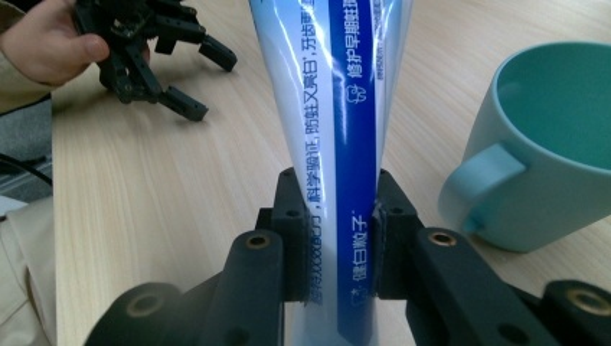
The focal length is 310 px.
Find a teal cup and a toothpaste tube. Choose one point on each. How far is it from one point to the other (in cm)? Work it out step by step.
Teal cup: pixel (526, 189), depth ≈ 14.2 cm
Toothpaste tube: pixel (329, 41), depth ≈ 7.5 cm
Gap in the image plane ≈ 10.3 cm
Depth gap = 14.2 − 7.5 = 6.7 cm
Total distance = √(gap in the image plane² + depth gap²) = √(10.3² + 6.7²) = 12.3 cm
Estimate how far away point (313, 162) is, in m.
0.081
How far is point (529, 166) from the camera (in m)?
0.132
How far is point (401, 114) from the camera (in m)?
0.284
